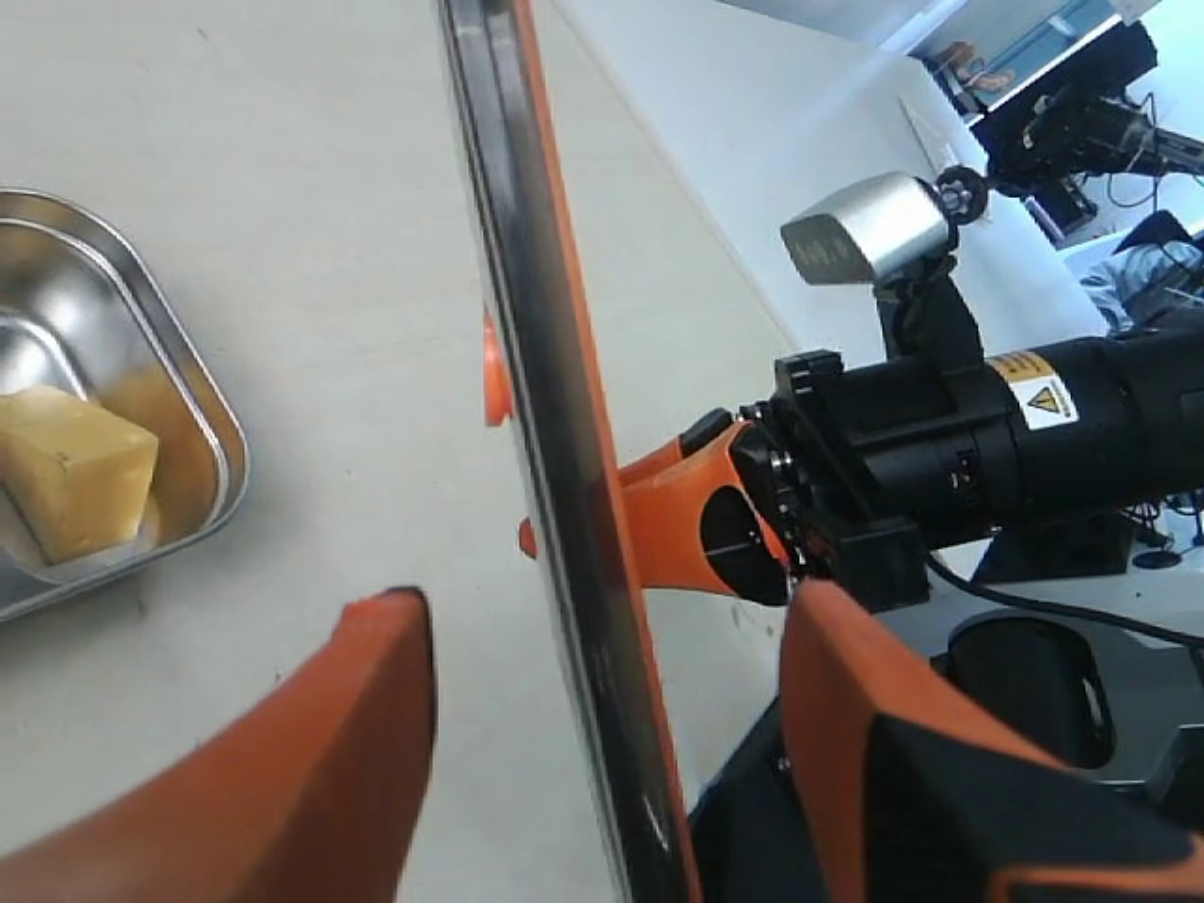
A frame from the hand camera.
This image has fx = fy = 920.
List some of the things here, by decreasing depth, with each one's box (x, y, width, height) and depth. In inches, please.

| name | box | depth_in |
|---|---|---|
| metal tray | [0, 190, 246, 431] | 14.9 |
| yellow block | [0, 386, 158, 176] | 12.7 |

